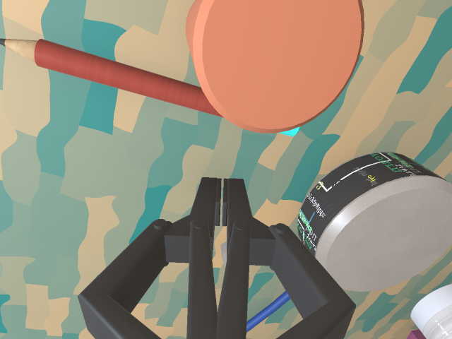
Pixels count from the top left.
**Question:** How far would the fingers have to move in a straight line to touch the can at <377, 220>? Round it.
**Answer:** 8 centimeters

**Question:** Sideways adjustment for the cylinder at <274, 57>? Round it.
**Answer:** Right by 1 centimeter

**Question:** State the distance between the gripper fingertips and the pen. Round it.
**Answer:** 7 centimeters

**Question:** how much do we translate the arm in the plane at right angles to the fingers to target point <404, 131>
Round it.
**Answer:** Right by 10 centimeters and up by 3 centimeters

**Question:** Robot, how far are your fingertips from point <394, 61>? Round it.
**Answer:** 11 centimeters

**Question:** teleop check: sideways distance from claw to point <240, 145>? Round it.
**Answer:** Right by 1 centimeter

